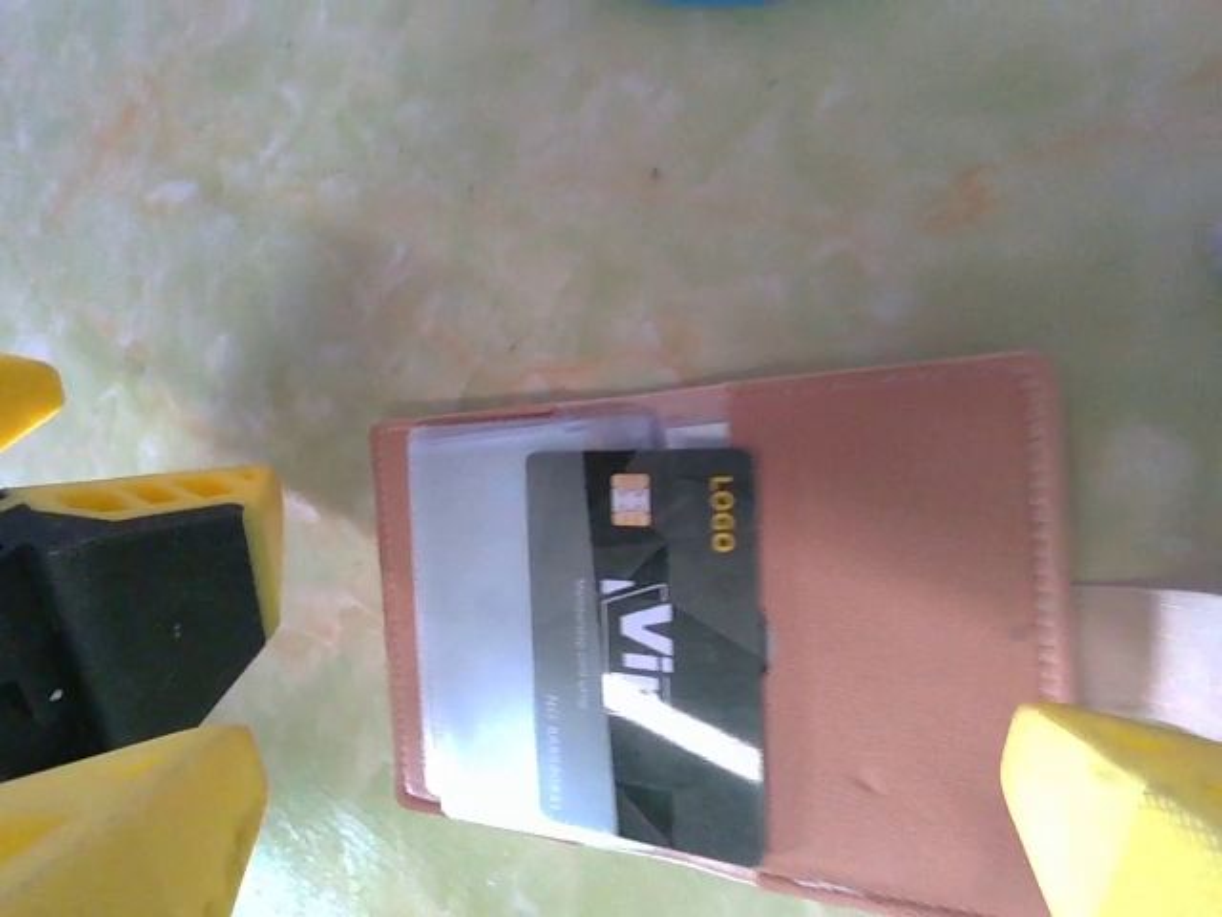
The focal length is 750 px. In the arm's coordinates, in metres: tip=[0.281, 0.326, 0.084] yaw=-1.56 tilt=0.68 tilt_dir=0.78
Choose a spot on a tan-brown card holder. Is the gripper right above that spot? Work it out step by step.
Tan-brown card holder: at (900, 629)
Going straight down, the gripper lands at: (793, 642)
Gap right in the image: about 0.021 m
Gap up in the image: about 0.004 m
Image right, in the arm's axes = (cos(yaw), sin(yaw)) = (cos(-1.56), sin(-1.56)) = (0.011, -1.000)
Image up, in the arm's axes = (-sin(yaw), cos(yaw)) = (1.000, 0.011)
Move = gap right * image right + gap up * image up = 0.021 * (0.011, -1.000) + 0.004 * (1.000, 0.011) = (0.004, -0.021) m
Target = tip + move = (0.281, 0.326) + (0.004, -0.021) = (0.285, 0.305) m
Length of the move = sqrt(0.004^2 + (-0.021)^2) = 0.021 m
Lined up (within 0.02 m)? 0.021 >= 0.02, so no
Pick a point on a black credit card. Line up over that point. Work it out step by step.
Black credit card: at (657, 652)
Going straight down, the gripper lands at: (793, 642)
Gap right in the image: about -0.029 m
Gap up in the image: about -0.004 m
Image right, in the arm's axes = (cos(yaw), sin(yaw)) = (cos(-1.56), sin(-1.56)) = (0.011, -1.000)
Image up, in the arm's axes = (-sin(yaw), cos(yaw)) = (1.000, 0.011)
Move = gap right * image right + gap up * image up = -0.029 * (0.011, -1.000) + (-0.004) * (1.000, 0.011) = (-0.004, 0.029) m
Target = tip + move = (0.281, 0.326) + (-0.004, 0.029) = (0.277, 0.355) m
Length of the move = sqrt((-0.004)^2 + 0.029^2) = 0.029 m
Lined up before moving (within 0.02 m)? 0.029 >= 0.02, so no
